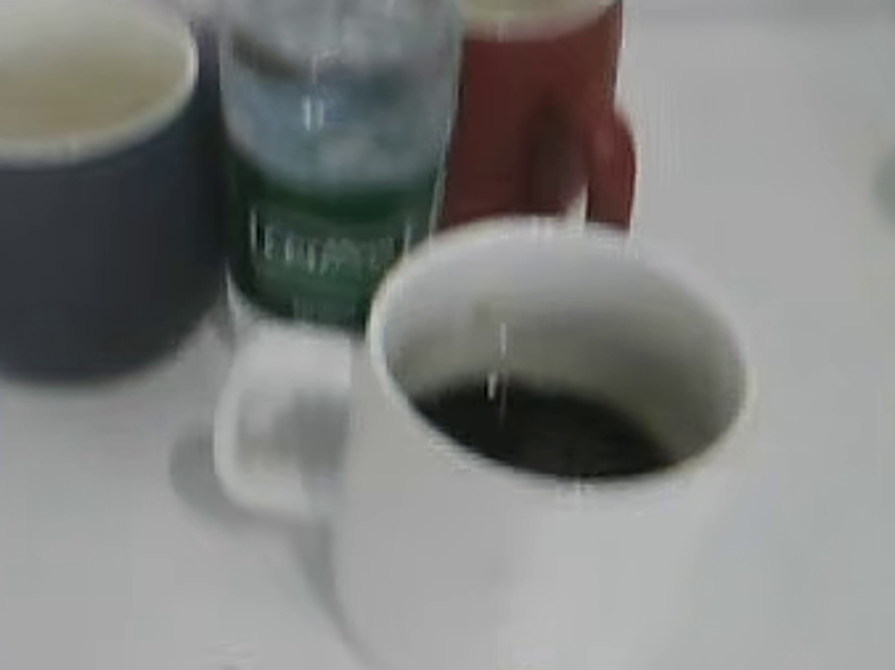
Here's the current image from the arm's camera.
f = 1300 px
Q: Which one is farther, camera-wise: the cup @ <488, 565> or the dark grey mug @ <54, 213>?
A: The dark grey mug.
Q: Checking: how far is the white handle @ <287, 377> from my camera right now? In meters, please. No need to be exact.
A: About 0.29 meters.
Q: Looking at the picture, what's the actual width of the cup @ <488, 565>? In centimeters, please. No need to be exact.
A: About 11 centimeters.
